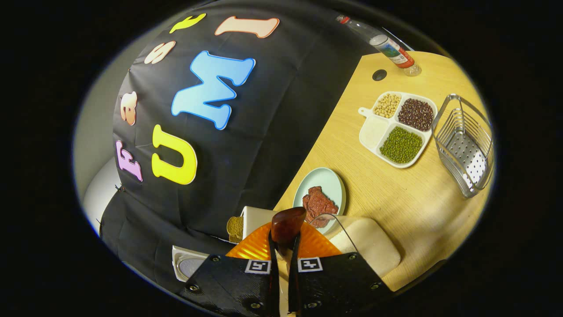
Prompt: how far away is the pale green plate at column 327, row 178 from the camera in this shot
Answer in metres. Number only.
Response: 0.360

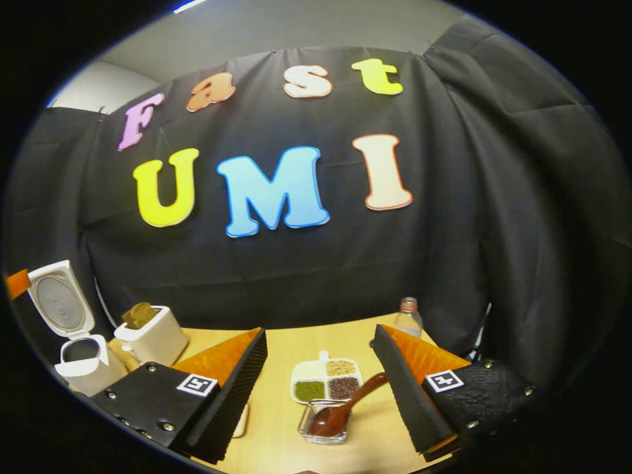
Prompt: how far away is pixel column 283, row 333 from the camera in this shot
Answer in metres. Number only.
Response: 0.598

